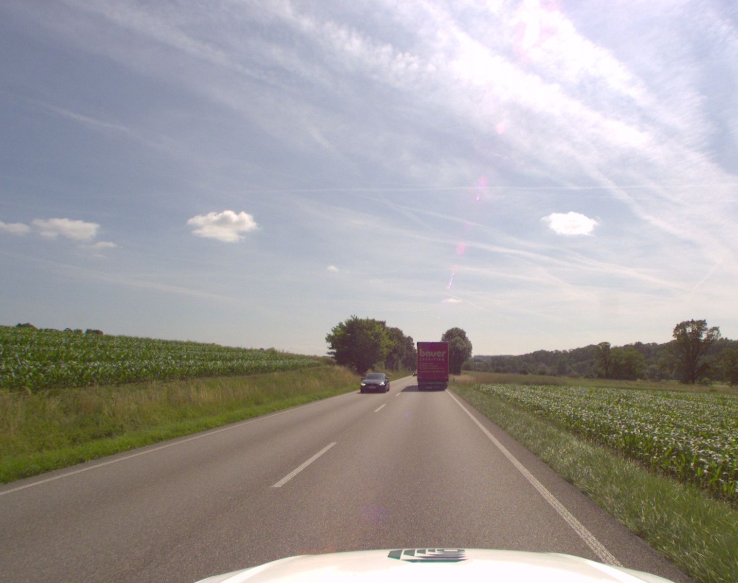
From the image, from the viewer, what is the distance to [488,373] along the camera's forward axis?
202ft

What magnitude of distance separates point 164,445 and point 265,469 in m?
4.12

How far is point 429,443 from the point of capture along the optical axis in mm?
9467

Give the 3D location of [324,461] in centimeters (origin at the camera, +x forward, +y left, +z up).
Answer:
(787, 75, -287)

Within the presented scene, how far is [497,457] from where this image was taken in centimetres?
775

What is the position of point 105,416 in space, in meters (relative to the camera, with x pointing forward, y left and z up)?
(13.18, 7.02, -3.36)

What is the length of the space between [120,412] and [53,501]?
855 centimetres

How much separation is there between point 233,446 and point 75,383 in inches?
371

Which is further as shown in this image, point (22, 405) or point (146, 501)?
point (22, 405)

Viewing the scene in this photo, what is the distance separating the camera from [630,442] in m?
10.2

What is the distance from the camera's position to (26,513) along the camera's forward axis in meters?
5.39

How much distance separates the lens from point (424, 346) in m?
37.1

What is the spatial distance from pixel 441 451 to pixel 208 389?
1545cm

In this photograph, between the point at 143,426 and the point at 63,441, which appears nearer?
the point at 63,441

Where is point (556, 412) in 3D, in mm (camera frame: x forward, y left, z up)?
(17031, -7276, -4510)

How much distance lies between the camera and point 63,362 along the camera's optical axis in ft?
56.5

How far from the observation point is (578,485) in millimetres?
5567

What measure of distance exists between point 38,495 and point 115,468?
5.46 ft

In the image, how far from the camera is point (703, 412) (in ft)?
68.3

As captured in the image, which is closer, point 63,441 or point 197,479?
point 197,479

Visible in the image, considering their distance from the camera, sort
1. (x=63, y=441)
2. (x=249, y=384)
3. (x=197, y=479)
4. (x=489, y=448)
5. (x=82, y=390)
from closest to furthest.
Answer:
(x=197, y=479), (x=489, y=448), (x=63, y=441), (x=82, y=390), (x=249, y=384)

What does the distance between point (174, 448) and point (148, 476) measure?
9.51 feet

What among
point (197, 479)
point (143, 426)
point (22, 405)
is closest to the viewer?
point (197, 479)
